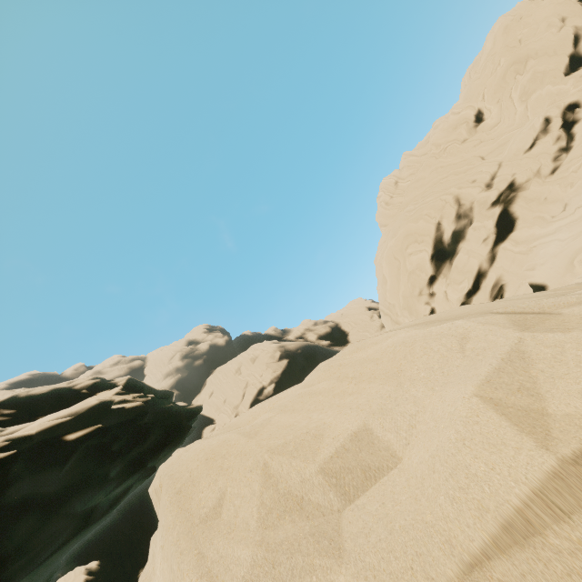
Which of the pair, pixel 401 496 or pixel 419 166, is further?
pixel 419 166

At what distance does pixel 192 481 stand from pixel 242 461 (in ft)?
1.36

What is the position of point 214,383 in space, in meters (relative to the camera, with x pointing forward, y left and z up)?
(68.44, 18.07, -21.71)

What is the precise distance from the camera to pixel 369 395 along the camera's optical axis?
1.89 meters

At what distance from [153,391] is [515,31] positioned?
54.8m

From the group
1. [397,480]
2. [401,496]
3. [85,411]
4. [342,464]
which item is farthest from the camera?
[85,411]

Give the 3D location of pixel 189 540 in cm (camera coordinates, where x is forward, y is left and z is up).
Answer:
(155, 54, -133)

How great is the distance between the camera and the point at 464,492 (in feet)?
3.61

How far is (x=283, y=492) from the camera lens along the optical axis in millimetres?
1544

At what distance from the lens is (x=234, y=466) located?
1.90 meters

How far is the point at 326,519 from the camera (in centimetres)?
137

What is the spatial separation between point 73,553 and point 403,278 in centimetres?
5541

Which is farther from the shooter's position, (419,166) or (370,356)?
(419,166)

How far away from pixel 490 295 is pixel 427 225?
9795 mm

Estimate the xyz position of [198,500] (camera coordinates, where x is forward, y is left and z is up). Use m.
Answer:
(1.77, 0.56, -1.28)

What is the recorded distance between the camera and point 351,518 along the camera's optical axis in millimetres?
1322

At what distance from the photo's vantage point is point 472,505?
1.06 metres

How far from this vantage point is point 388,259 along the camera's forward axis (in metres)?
37.3

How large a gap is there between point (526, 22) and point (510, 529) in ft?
176

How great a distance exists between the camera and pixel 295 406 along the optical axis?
8.02ft

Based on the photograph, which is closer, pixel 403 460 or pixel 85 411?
pixel 403 460

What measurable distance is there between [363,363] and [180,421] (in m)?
13.4

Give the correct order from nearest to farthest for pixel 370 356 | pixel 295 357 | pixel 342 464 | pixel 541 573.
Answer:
pixel 541 573
pixel 342 464
pixel 370 356
pixel 295 357
